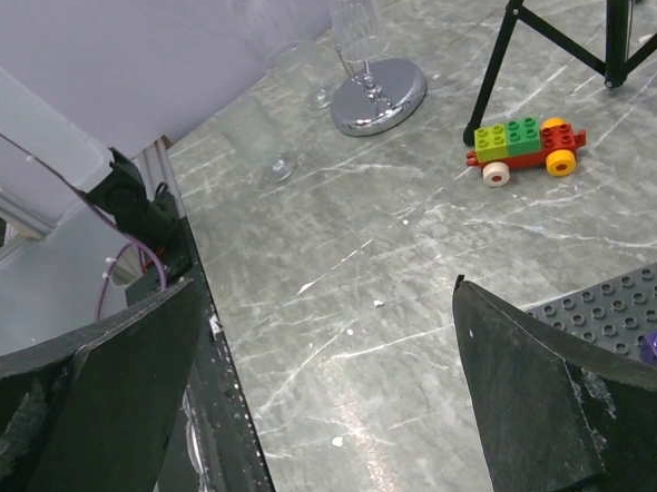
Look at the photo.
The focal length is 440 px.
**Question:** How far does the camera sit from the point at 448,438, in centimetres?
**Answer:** 36.3 cm

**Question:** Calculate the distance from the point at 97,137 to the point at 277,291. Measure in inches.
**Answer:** 22.2 in

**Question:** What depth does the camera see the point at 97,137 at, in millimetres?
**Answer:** 850 mm

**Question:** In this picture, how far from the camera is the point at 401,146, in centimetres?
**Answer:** 57.7 cm

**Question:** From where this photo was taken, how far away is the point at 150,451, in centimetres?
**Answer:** 11.3 cm

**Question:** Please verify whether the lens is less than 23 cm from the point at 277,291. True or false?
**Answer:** False

